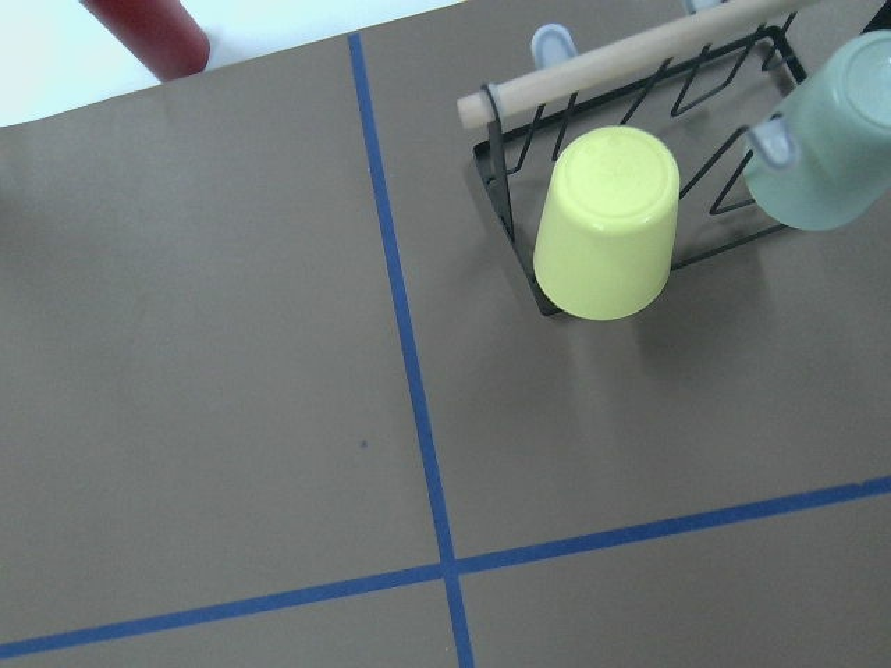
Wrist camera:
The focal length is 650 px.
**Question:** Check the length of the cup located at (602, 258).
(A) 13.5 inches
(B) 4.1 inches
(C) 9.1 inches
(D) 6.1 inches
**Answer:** (B) 4.1 inches

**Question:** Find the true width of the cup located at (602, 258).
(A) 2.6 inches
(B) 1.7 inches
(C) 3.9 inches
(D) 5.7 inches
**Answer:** (A) 2.6 inches

